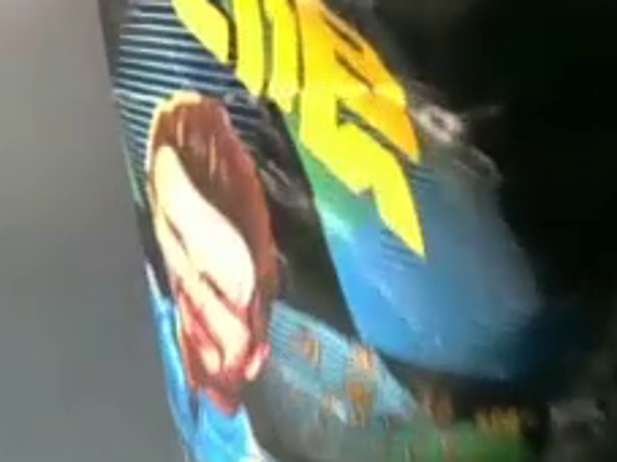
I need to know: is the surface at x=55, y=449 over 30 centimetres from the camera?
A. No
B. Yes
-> A.
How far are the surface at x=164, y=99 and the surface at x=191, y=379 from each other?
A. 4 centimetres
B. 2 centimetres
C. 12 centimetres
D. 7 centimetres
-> A.
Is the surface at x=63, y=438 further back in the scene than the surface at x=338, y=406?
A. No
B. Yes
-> B.
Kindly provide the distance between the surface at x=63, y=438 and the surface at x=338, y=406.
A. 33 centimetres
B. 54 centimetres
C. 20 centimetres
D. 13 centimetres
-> D.
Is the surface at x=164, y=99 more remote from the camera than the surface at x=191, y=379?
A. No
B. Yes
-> A.
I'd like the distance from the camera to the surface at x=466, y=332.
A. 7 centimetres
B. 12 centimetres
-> A.
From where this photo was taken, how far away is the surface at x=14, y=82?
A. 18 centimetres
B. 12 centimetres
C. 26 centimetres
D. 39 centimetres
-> C.
